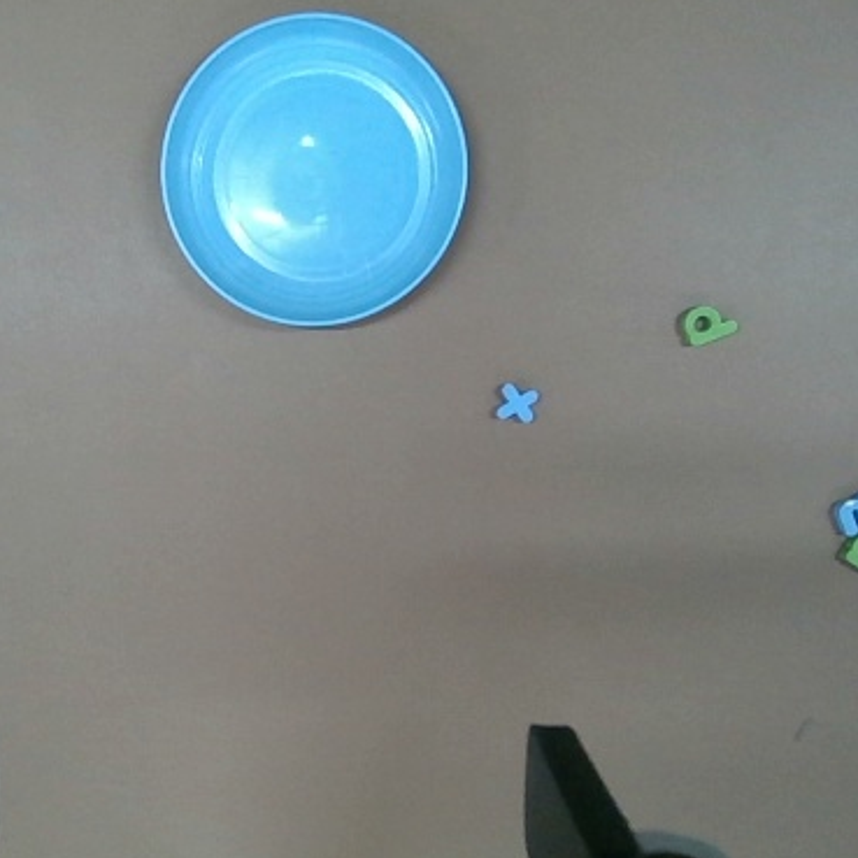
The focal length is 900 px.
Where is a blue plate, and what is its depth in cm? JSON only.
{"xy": [315, 173], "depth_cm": 60.2}
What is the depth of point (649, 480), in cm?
61.7
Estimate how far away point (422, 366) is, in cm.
61.6
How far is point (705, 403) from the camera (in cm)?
61.0
